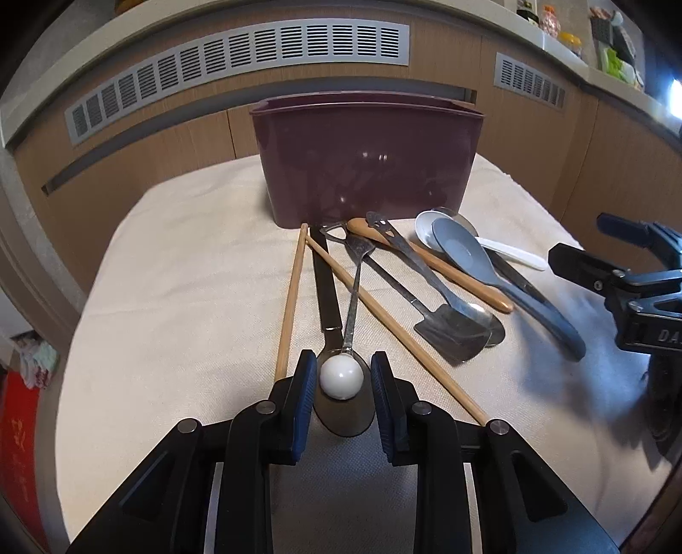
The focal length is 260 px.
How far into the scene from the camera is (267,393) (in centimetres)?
12.5

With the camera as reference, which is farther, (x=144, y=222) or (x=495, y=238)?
(x=144, y=222)

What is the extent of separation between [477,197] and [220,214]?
10.97 inches

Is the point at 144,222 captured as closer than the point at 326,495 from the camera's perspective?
No

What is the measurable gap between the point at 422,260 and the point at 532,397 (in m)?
0.12

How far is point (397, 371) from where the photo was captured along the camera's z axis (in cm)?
13.2

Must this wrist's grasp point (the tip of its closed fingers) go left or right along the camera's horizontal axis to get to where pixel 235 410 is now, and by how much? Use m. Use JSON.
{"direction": "left", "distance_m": 0.055}

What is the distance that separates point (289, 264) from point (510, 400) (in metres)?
0.17

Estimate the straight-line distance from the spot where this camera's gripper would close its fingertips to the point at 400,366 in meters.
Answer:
0.03

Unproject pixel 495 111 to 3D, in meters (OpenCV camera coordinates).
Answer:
(0.312, -0.357, 0.371)

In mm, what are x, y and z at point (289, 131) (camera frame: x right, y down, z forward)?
(-36, -108, 154)

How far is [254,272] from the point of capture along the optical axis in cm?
18.4

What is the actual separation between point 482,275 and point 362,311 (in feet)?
0.31

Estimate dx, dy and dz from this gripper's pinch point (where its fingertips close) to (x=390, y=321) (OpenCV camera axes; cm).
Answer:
(2.9, -1.5, 2.0)

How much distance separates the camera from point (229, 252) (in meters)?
0.20

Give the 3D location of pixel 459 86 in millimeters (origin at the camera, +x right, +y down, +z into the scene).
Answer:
(211, -362, 330)

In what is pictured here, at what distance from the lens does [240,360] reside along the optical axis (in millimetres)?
138

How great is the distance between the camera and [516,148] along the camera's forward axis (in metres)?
0.44

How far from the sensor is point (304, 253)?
195 mm

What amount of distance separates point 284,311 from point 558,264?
0.17 meters

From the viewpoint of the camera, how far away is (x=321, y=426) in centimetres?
11.3

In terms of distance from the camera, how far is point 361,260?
0.19m

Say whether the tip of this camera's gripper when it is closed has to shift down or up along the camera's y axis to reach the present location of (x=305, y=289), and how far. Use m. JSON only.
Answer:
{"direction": "up", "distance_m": 0.034}

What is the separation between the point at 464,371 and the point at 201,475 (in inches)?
5.22

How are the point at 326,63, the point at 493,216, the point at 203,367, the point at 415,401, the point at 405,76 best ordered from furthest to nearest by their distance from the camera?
the point at 405,76
the point at 326,63
the point at 493,216
the point at 203,367
the point at 415,401

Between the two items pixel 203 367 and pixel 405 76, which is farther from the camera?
pixel 405 76

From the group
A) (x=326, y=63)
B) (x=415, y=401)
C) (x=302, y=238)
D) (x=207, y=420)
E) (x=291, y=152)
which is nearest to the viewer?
(x=415, y=401)
